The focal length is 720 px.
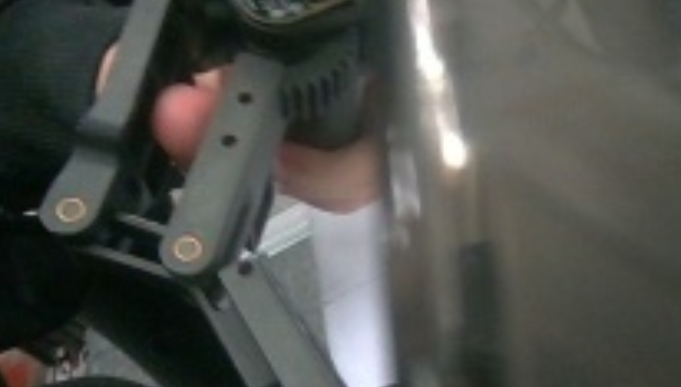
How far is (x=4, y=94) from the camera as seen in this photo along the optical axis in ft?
0.792

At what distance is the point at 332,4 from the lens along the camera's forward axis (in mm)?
151

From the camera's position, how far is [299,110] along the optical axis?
15.7 centimetres

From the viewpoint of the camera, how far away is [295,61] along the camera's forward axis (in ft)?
0.510

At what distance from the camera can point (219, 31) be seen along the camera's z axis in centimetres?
16.3

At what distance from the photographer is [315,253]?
33.4 cm

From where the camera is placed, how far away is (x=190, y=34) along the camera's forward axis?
0.166 meters

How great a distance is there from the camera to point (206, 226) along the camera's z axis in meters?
0.156
